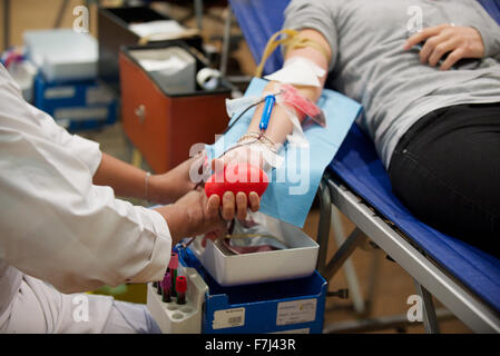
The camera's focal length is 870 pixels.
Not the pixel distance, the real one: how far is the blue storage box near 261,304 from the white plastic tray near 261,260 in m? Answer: Around 0.07 metres
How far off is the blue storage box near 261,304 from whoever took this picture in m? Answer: Around 1.36 metres
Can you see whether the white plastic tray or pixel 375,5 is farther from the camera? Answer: Pixel 375,5
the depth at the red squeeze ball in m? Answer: Around 1.28 metres
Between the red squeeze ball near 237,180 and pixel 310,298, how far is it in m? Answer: Around 0.24 metres
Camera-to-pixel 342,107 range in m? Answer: Around 1.59 metres
